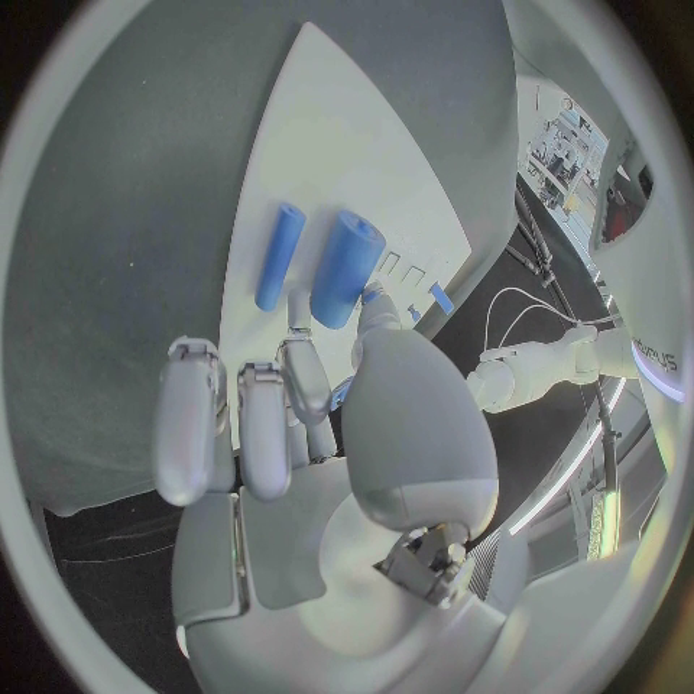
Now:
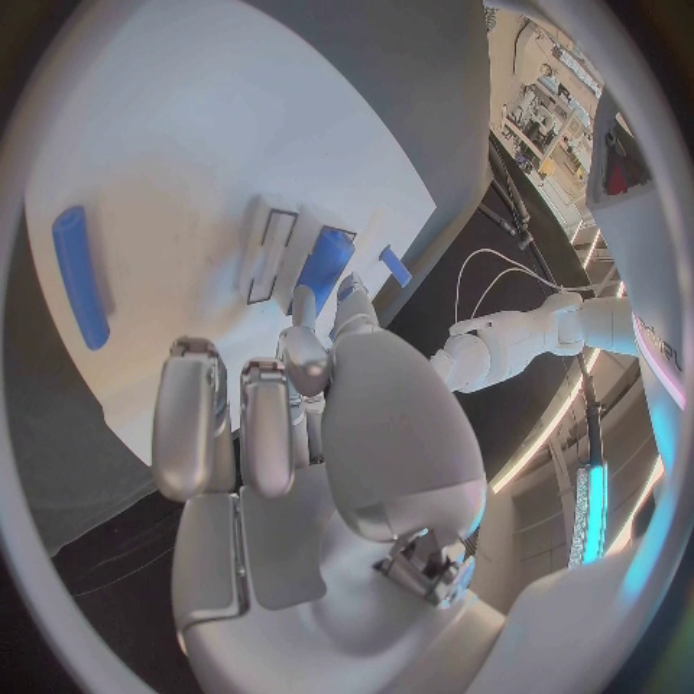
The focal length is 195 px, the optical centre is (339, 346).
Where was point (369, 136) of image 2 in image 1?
[439, 205]
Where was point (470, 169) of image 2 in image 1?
[500, 218]
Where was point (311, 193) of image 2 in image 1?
[404, 239]
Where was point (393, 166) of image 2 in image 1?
[449, 223]
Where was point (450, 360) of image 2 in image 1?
[480, 381]
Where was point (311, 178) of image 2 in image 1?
[406, 230]
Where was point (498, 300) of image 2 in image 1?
[523, 333]
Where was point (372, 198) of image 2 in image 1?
[433, 245]
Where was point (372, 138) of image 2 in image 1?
[441, 205]
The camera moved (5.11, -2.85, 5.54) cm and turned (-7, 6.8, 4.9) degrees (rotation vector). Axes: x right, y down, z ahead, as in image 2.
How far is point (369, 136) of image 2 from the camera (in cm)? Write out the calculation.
Same point in image 1: (439, 205)
Lens distortion: too large to triangulate
Estimated depth ~ 10.0 cm
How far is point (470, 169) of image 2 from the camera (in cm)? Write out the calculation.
Same point in image 1: (500, 218)
Lens distortion: too large to triangulate
Estimated depth ~ 24.7 cm
